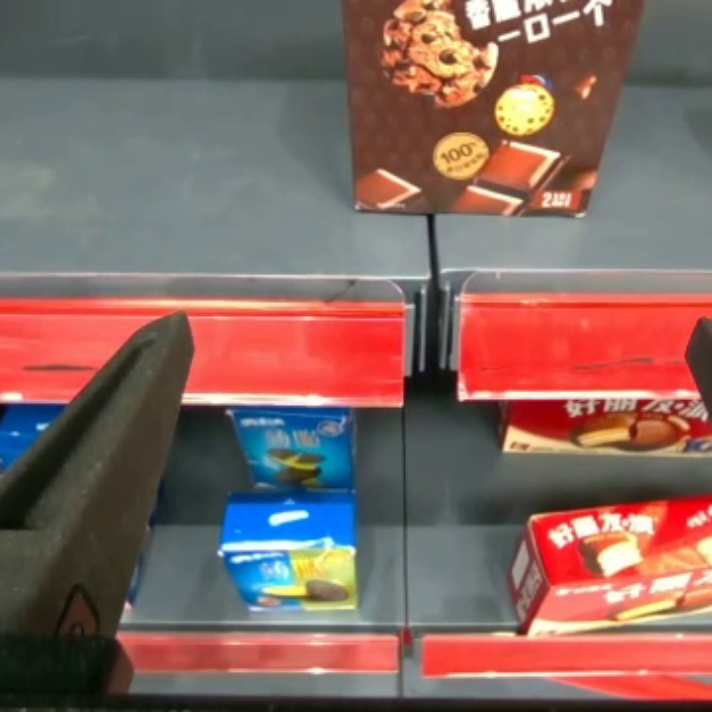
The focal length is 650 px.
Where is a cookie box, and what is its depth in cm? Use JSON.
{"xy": [485, 99], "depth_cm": 20.3}
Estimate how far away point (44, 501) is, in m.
0.080
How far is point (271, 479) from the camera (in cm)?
55.6
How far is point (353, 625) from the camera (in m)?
0.520
